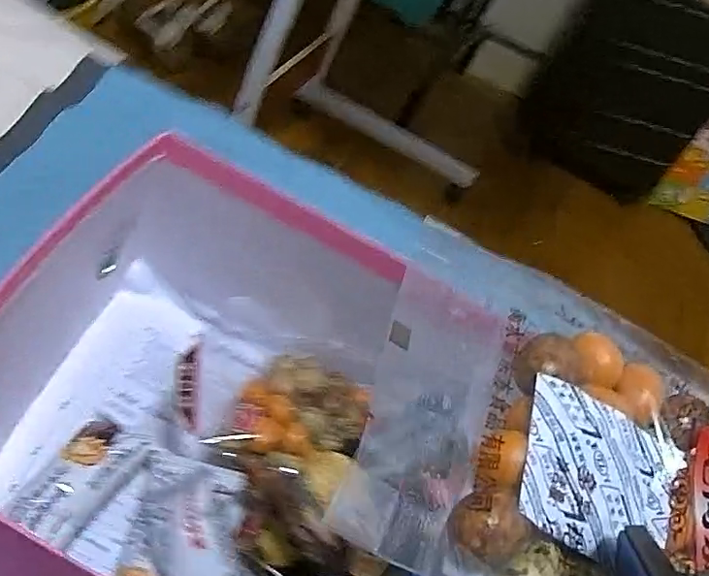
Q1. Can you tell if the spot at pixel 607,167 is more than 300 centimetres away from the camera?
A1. nope

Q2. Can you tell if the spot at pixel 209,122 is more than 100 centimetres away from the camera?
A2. nope

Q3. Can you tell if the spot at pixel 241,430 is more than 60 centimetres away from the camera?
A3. nope

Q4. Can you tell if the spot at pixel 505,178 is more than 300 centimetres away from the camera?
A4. nope

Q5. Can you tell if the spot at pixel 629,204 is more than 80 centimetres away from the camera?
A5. yep

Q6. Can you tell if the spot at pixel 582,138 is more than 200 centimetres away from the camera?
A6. nope

